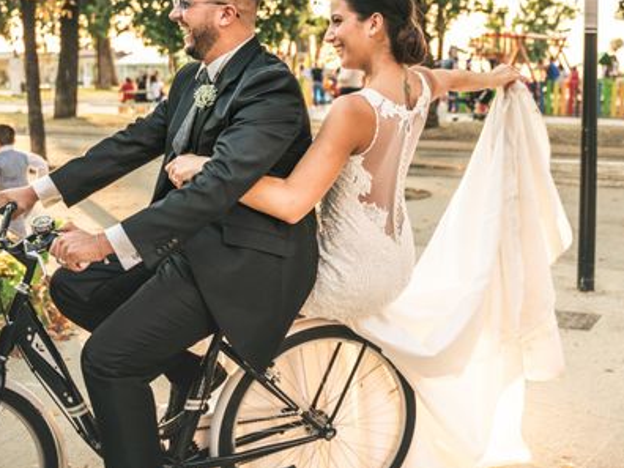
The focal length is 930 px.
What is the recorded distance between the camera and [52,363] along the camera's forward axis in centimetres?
321

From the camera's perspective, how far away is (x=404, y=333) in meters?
3.53

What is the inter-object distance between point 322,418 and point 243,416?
0.30m

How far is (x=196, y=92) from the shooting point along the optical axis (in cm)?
318

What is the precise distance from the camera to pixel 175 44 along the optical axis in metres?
28.6

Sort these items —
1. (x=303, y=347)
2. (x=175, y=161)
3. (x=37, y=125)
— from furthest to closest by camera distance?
(x=37, y=125), (x=303, y=347), (x=175, y=161)

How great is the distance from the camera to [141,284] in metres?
3.37

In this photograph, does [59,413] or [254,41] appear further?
[59,413]

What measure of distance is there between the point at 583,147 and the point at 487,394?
11.2 feet

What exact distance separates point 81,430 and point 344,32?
166 cm

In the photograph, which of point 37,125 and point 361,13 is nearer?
point 361,13

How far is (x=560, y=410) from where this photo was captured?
469 cm

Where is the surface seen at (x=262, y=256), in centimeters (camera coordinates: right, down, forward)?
(-16, 7, 304)

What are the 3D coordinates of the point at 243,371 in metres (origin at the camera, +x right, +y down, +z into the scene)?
(-0.24, 0.49, 3.34)

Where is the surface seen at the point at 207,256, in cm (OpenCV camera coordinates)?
(-34, 7, 299)

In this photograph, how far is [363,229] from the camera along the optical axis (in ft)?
11.0

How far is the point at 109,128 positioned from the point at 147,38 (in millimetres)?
5975

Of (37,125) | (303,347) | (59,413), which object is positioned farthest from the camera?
(37,125)

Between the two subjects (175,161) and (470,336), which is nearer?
(175,161)

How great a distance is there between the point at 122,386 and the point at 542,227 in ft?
6.38

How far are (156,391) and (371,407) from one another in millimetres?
1802

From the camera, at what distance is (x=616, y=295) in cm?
696

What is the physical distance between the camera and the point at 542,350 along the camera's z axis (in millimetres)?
3887
